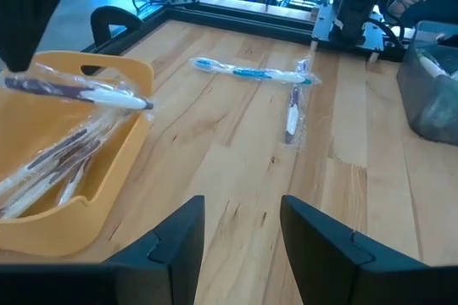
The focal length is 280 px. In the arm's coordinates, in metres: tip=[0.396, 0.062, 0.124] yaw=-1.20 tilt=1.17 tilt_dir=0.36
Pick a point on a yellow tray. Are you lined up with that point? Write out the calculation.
Yellow tray: at (0, 229)
Going straight down, the gripper lands: below the picture
Error right in the picture ≈ -0.149 m
Error up in the picture ≈ 0.027 m
Picture right, in the arm's axes = (cos(yaw), sin(yaw)) = (cos(-1.20), sin(-1.20)) = (0.362, -0.932)
Picture up, in the arm's axes = (-sin(yaw), cos(yaw)) = (0.932, 0.362)
Move = error right · picture right + error up · picture up = -0.149 · (0.362, -0.932) + 0.027 · (0.932, 0.362) = (-0.029, 0.149) m
Target = tip + move = (0.396, 0.062) + (-0.029, 0.149) = (0.367, 0.211) m
Distance to move = √((-0.029)² + 0.149²) = 0.152 m
Lined up (within 0.02 m)? 0.152 ≥ 0.02, so no
